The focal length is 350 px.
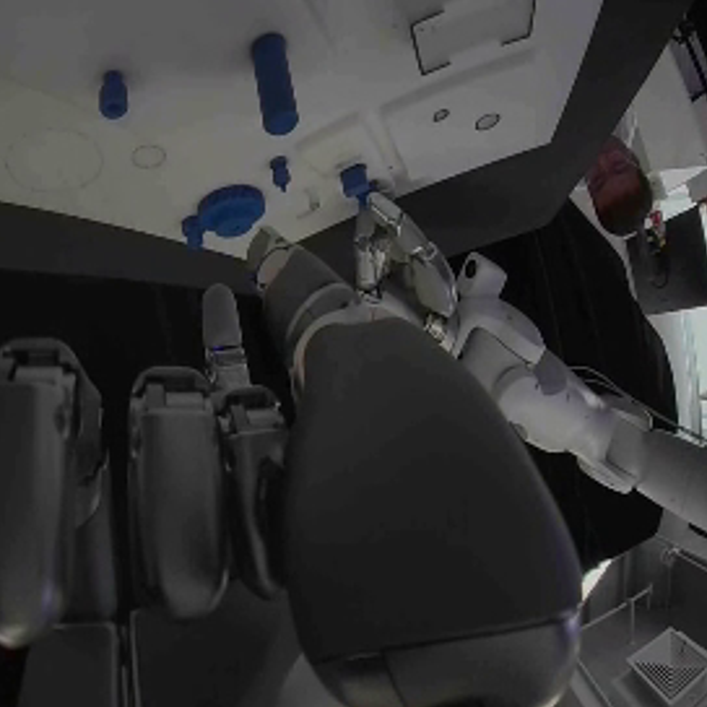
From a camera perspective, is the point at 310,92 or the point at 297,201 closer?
the point at 310,92

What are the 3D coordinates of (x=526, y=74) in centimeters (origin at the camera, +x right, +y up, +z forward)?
(13.2, 16.3, 21.3)

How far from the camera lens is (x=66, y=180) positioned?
6.62 inches

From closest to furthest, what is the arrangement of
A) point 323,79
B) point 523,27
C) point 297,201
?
point 523,27 → point 323,79 → point 297,201

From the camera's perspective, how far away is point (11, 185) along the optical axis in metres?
0.141

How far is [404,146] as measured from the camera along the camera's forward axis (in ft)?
0.930

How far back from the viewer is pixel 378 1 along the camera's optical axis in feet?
0.462

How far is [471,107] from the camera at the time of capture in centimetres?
24.4

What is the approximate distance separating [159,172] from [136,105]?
84mm

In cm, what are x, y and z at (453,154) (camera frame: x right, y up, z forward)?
(10.2, 15.6, 32.1)

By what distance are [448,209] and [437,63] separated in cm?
33.4

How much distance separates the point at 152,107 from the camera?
14.1cm

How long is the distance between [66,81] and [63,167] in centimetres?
8.2

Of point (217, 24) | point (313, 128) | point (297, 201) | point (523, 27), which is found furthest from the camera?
point (297, 201)

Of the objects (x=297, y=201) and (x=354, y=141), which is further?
(x=297, y=201)

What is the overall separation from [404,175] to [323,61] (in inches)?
7.72

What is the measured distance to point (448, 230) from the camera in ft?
1.936

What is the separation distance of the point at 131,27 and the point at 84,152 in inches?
3.80

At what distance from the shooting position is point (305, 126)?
0.730 feet

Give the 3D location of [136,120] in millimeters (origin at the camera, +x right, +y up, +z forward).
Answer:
(-111, 100, 145)

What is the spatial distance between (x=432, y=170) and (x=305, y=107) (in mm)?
183

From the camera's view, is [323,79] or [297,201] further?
[297,201]

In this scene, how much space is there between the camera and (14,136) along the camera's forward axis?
11.4 centimetres
